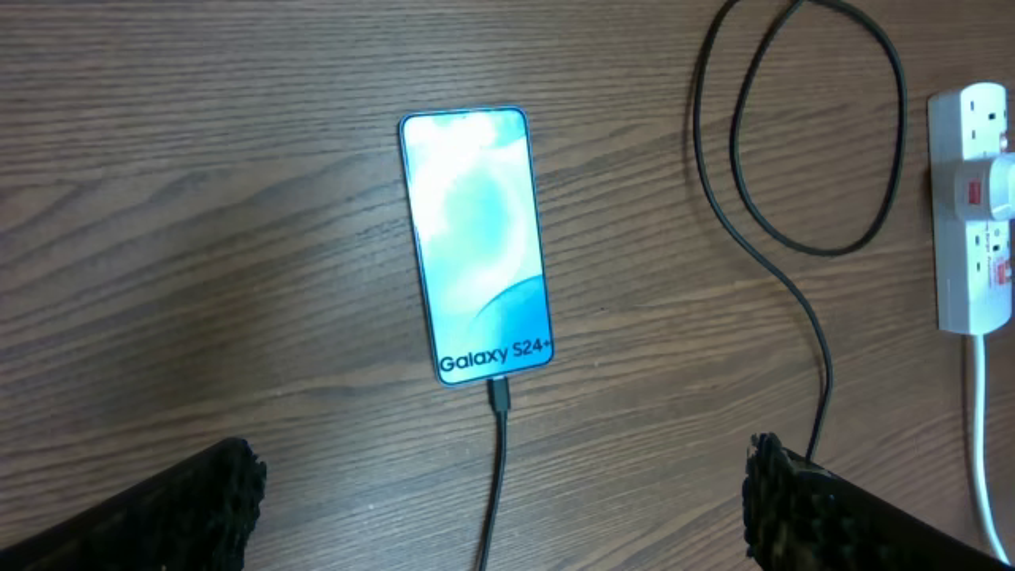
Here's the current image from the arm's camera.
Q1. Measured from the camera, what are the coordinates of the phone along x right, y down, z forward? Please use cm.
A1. (-2.4, -7.8, 29.7)

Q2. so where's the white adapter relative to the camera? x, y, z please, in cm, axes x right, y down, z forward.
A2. (36.2, -9.6, 39.9)

